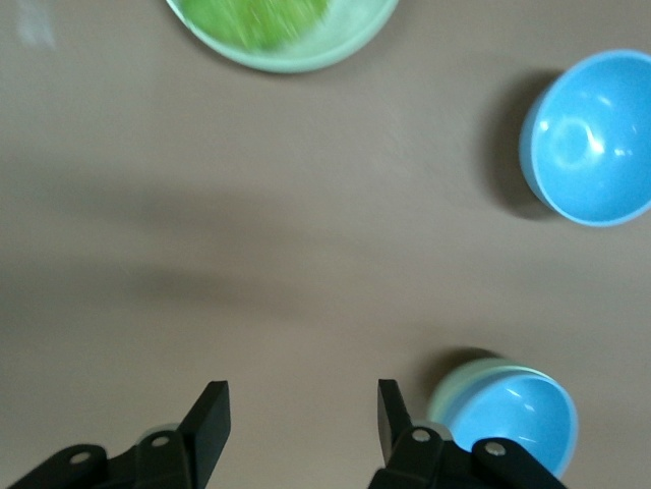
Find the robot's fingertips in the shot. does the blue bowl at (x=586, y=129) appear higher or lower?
higher
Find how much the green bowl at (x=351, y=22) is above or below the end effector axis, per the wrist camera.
up by 22.7 cm
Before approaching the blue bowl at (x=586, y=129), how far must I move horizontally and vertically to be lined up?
right by 24.2 cm, up by 15.2 cm
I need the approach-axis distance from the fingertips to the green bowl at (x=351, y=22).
16.6 cm
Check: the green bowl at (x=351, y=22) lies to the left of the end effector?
no
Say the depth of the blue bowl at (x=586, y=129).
35.2 cm
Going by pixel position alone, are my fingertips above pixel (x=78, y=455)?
yes
